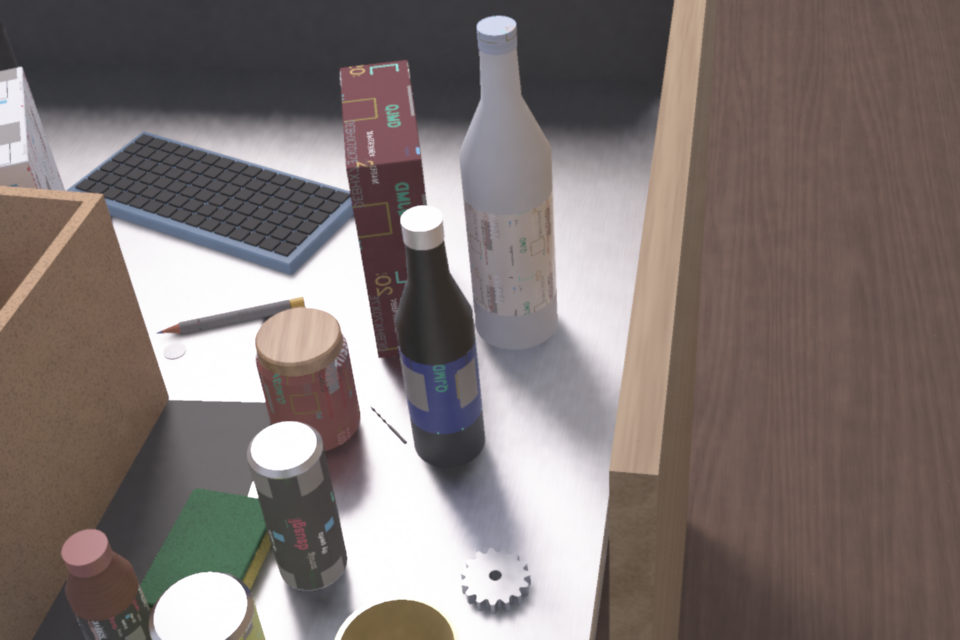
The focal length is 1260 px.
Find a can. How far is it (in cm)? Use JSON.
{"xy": [298, 504], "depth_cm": 87.6}
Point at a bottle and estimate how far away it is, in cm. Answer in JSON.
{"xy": [508, 202], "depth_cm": 102.0}
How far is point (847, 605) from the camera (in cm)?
184.3
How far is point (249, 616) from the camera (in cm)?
78.5
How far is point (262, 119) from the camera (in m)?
1.452
